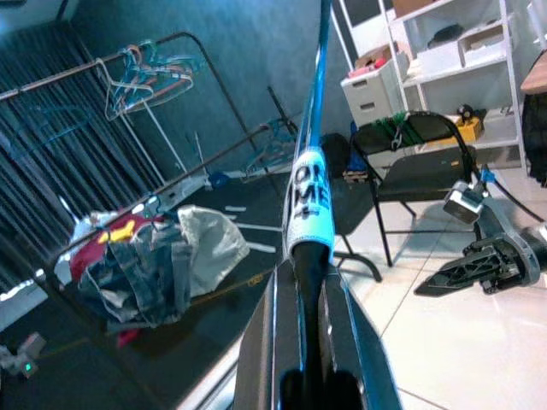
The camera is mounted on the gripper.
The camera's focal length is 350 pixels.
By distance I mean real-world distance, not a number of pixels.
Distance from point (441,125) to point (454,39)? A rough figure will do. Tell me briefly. It's about 788 millimeters.
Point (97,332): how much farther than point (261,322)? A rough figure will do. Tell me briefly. 850 millimeters, approximately.
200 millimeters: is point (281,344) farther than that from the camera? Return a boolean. False
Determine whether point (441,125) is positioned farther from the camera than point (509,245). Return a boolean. True
